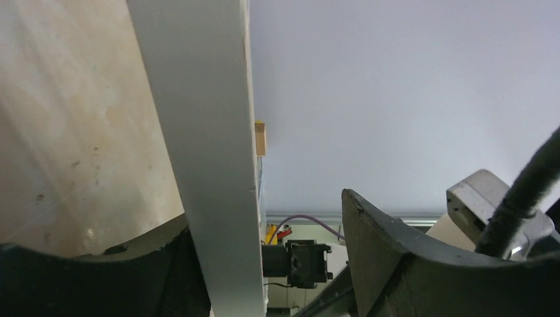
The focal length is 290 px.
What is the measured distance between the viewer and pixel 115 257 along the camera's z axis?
0.06 metres

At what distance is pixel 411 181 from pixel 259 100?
0.52 metres

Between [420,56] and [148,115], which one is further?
[420,56]

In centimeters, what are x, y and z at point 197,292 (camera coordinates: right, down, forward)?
(-2.9, 4.5, 9.6)

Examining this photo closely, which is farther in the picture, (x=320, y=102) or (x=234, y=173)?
(x=320, y=102)

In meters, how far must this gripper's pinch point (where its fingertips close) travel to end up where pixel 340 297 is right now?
0.10

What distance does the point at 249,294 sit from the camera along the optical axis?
0.319 ft

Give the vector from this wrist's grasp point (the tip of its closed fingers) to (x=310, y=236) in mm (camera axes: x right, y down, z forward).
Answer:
(87, 240, 807)

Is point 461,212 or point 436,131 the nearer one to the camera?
point 461,212

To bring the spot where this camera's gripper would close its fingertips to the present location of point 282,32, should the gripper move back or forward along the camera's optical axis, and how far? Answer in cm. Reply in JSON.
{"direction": "forward", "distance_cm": 43.1}

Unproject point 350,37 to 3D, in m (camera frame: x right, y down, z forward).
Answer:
(0.137, -0.254, 0.594)

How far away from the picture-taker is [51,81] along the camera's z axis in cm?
8.2

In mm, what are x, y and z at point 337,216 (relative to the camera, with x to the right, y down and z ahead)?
(167, 184, 910)

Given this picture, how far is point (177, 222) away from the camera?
0.10 metres

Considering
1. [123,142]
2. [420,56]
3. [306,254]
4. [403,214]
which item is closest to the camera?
[123,142]

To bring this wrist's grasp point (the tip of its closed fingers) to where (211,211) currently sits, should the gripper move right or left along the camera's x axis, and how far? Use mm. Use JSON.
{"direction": "left", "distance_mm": 19}

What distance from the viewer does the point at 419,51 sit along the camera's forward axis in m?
0.62

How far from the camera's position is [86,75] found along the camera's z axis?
0.318ft

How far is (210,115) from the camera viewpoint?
61mm

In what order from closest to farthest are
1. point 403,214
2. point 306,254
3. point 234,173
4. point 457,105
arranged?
point 234,173 < point 306,254 < point 457,105 < point 403,214

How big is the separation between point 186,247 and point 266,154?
2.360 ft

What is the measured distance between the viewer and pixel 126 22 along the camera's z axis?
12.1 centimetres

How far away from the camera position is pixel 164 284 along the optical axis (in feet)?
0.23

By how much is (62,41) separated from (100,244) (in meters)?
0.07

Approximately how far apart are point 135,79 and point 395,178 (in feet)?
2.73

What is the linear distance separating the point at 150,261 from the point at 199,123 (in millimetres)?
33

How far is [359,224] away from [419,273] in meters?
0.05
